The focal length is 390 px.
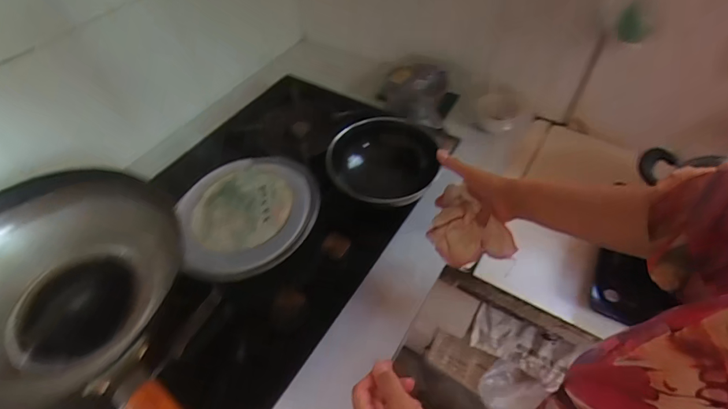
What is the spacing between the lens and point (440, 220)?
582 millimetres

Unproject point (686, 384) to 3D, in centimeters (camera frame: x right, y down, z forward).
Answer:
(20.3, 11.3, 24.4)

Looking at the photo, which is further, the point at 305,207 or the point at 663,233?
the point at 305,207

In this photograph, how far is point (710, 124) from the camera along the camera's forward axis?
83.1cm

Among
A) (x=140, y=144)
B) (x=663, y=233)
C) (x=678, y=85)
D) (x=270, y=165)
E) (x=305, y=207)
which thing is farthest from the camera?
(x=140, y=144)

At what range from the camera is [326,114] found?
819 mm

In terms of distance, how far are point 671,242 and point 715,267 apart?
38mm

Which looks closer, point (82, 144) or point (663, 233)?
point (663, 233)

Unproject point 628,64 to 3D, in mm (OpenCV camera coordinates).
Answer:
(519, -275, 761)

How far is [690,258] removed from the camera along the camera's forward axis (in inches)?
14.58

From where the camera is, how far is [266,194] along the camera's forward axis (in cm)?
63.1

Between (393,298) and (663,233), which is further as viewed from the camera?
(393,298)

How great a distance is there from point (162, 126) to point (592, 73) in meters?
1.333

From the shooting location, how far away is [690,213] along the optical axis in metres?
0.368

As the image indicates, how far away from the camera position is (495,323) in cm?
97.0

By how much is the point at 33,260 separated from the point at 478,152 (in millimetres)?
843

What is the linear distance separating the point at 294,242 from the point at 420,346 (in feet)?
2.877

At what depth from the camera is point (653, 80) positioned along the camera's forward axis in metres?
0.788

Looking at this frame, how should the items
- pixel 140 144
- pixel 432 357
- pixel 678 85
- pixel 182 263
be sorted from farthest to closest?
pixel 140 144 > pixel 432 357 > pixel 678 85 > pixel 182 263

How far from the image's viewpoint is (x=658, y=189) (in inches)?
15.76

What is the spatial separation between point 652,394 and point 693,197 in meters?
0.210

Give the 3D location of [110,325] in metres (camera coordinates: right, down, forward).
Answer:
(-0.357, 0.170, 0.545)

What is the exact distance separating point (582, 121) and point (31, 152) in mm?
1194
